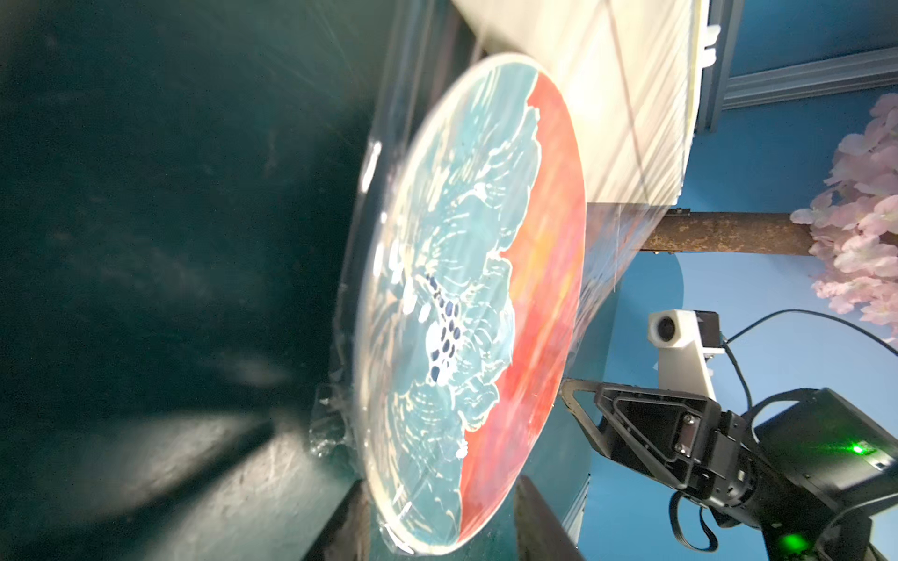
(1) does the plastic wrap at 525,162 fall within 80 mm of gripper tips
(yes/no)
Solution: No.
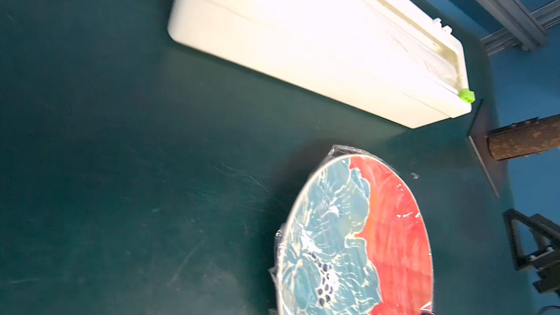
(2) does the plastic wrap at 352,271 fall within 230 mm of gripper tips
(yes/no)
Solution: Yes.
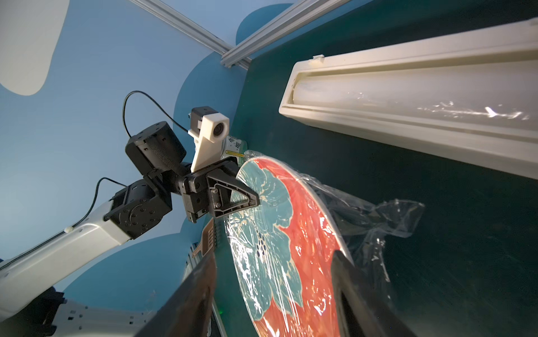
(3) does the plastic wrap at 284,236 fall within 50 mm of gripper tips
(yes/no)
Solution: No.
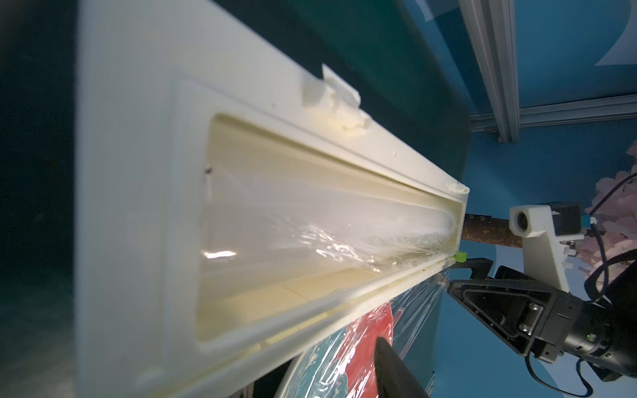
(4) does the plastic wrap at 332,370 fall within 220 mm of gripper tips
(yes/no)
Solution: Yes.
